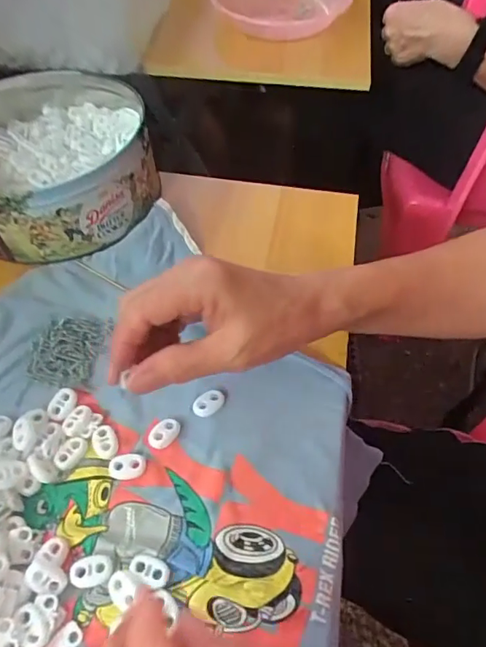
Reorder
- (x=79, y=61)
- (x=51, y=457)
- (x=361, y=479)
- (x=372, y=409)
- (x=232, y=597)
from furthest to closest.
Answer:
(x=372, y=409)
(x=79, y=61)
(x=361, y=479)
(x=51, y=457)
(x=232, y=597)

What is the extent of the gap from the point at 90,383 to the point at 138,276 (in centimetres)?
9.8

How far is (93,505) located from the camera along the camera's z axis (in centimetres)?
29.3

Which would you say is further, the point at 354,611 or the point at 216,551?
the point at 354,611

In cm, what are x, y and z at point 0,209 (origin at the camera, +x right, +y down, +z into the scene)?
(-18.2, -8.6, 36.3)

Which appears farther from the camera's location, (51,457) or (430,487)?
(430,487)

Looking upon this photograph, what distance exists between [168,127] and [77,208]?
0.537 m

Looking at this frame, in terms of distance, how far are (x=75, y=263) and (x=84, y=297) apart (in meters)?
0.038

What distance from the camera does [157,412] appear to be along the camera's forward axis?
33.1 centimetres

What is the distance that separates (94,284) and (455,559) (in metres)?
0.402

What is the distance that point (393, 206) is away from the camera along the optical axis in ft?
2.701

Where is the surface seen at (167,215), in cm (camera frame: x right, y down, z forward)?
(-6.7, -9.5, 42.8)

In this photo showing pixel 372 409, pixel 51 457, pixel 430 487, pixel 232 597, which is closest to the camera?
pixel 232 597

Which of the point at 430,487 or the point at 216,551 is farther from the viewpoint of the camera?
the point at 430,487

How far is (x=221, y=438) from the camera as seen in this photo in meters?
0.318

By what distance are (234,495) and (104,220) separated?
0.246 metres

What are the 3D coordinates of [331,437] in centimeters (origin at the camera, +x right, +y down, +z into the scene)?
(5.9, 7.6, 32.3)

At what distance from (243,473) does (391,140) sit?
0.674 metres

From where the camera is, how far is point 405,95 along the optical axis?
0.669 m

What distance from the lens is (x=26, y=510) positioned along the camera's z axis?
0.956 feet

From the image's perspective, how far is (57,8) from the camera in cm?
58.5

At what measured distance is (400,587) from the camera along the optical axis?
45.3 centimetres

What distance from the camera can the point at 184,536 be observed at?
0.931 feet
